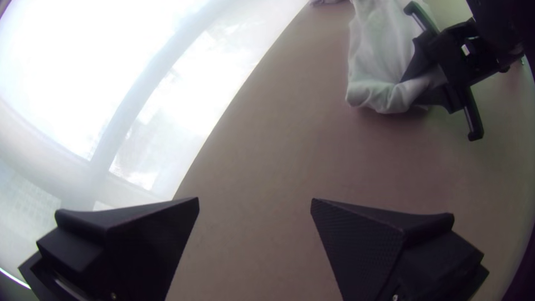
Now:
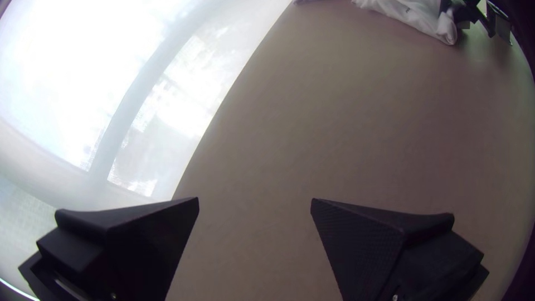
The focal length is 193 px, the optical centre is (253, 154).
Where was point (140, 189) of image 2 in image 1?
[140, 182]
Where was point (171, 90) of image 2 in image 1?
[179, 83]
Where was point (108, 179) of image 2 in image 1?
[110, 170]
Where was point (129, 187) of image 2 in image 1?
[129, 178]
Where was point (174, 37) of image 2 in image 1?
[186, 30]
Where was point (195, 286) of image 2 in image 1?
[193, 285]
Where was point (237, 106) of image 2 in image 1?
[247, 105]
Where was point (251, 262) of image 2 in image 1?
[253, 266]
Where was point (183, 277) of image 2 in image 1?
[181, 275]
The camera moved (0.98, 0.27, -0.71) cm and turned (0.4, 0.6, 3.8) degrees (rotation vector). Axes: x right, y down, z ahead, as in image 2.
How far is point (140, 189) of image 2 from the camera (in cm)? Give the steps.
In image 1: (140, 182)
Lens distortion: too large to triangulate
Depth by eye ≈ 46.8 cm
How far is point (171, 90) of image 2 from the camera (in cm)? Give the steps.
In image 1: (179, 83)
Lens distortion: too large to triangulate
Depth by eye ≈ 47.5 cm
